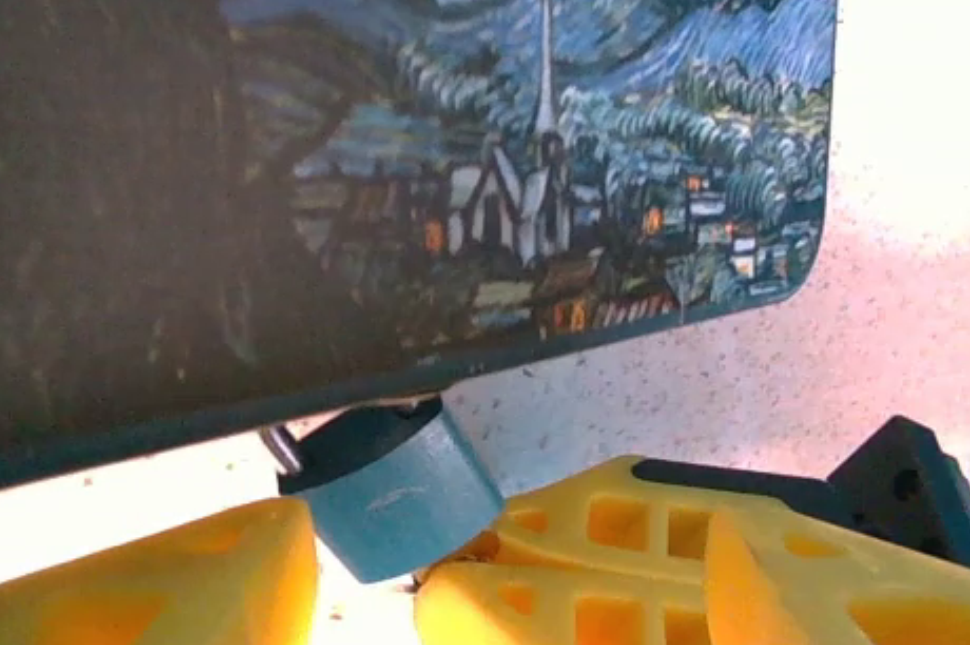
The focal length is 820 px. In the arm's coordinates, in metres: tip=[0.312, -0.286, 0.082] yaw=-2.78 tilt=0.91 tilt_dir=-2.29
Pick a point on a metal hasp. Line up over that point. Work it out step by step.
Metal hasp: pixel (397, 485)
Where the gripper would land: (381, 490)
Error right in the picture ~ 0.003 m
Error up in the picture ~ 0.000 m
Picture right, in the arm's axes = (cos(yaw), sin(yaw)) = (cos(-2.78), sin(-2.78)) = (-0.935, -0.354)
Picture up, in the arm's axes = (-sin(yaw), cos(yaw)) = (0.354, -0.935)
Move = error right * picture right + error up * picture up = 0.003 * (-0.935, -0.354) + 0.000 * (0.354, -0.935) = (-0.003, -0.001) m
Target = tip + move = (0.312, -0.286) + (-0.003, -0.001) = (0.309, -0.287) m
Length of the move = sqrt((-0.003)**2 + (-0.001)**2) = 0.003 m
Lined up before moving (within 0.02 m)? 0.003 < 0.02, so yes
